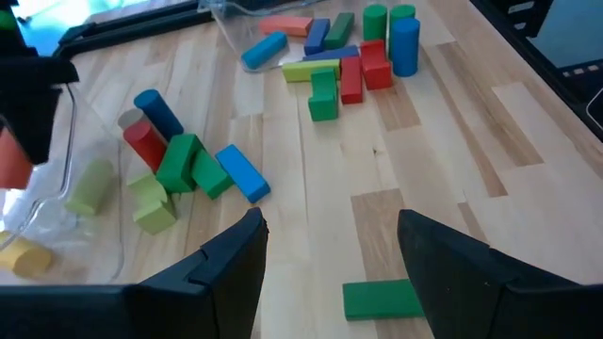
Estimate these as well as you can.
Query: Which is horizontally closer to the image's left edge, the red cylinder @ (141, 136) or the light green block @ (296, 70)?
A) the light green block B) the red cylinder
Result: B) the red cylinder
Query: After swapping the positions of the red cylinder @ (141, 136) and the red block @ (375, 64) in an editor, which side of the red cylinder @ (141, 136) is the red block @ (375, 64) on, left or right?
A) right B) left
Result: B) left
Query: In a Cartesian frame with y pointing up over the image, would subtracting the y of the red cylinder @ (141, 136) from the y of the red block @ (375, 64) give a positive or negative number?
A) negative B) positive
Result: B) positive
